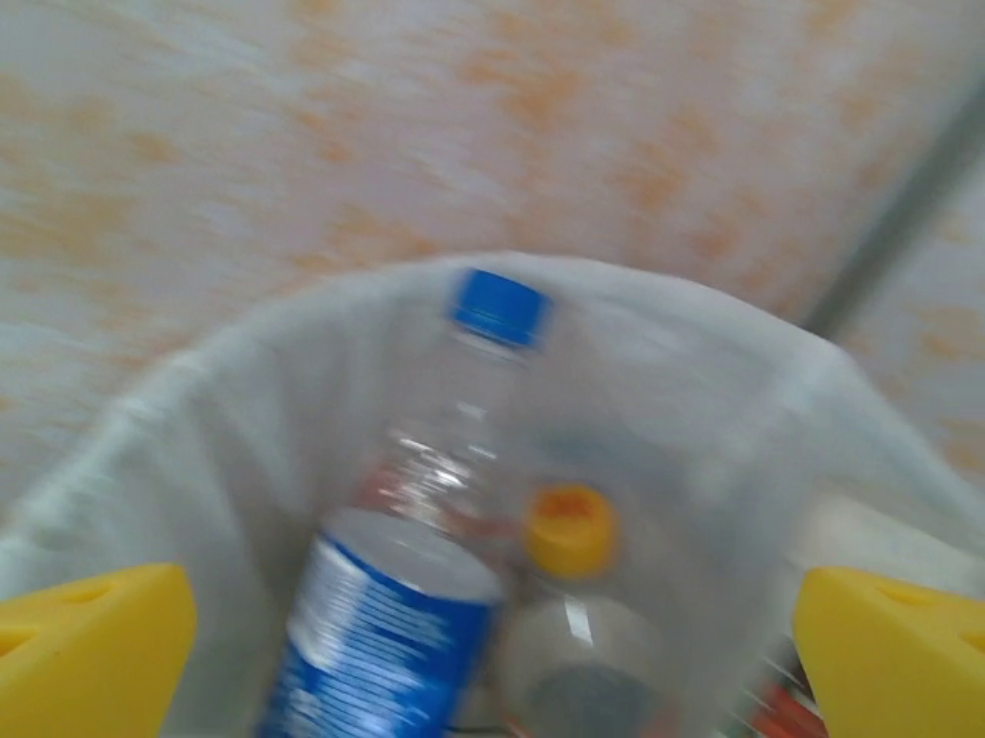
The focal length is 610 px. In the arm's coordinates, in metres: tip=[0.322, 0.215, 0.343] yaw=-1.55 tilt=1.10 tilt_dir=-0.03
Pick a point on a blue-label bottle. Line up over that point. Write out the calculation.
Blue-label bottle: pixel (393, 615)
Where the gripper would land: (459, 710)
Gap right in the image ≈ -0.021 m
Gap up in the image ≈ 0.022 m
Image right, in the arm's axes = (cos(yaw), sin(yaw)) = (cos(-1.55), sin(-1.55)) = (0.021, -1.000)
Image up, in the arm's axes = (-sin(yaw), cos(yaw)) = (1.000, 0.021)
Move = gap right · image right + gap up · image up = -0.021 · (0.021, -1.000) + 0.022 · (1.000, 0.021) = (0.022, 0.021) m
Goal = tip + move = (0.322, 0.215) + (0.022, 0.021) = (0.344, 0.236) m
Distance to move = √(0.022² + 0.021²) = 0.030 m
Already lined up (within 0.02 m)? 0.030 ≥ 0.02, so no
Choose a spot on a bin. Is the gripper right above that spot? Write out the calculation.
Bin: pixel (199, 431)
Where the gripper would land: (459, 710)
Gap right in the image ≈ -0.089 m
Gap up in the image ≈ 0.077 m
Image right, in the arm's axes = (cos(yaw), sin(yaw)) = (cos(-1.55), sin(-1.55)) = (0.021, -1.000)
Image up, in the arm's axes = (-sin(yaw), cos(yaw)) = (1.000, 0.021)
Move = gap right · image right + gap up · image up = -0.089 · (0.021, -1.000) + 0.077 · (1.000, 0.021) = (0.075, 0.091) m
Goal = tip + move = (0.322, 0.215) + (0.075, 0.091) = (0.397, 0.306) m
Distance to move = √(0.075² + 0.091²) = 0.118 m
Lined up (within 0.02 m)? 0.118 ≥ 0.02, so no
